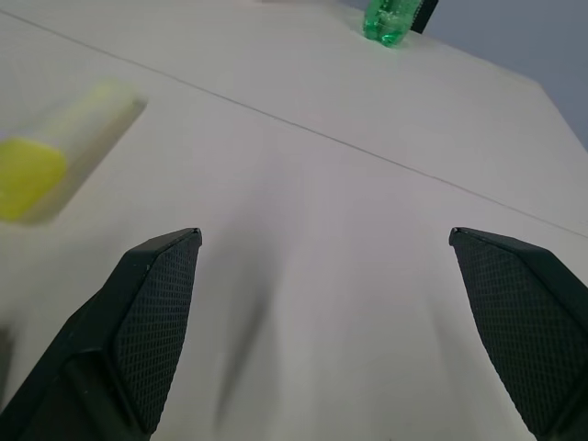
The surface at 424,186 is at a depth of twenty-seven centimetres.
Of the surface at 124,259 and the surface at 93,146, the camera is farther from the surface at 93,146.
The surface at 308,312 lies at roughly sixteen centimetres from the camera.
The camera is separated from the surface at 544,216 by twenty-nine centimetres.
The surface at 486,299 appears at a camera distance of eight centimetres.
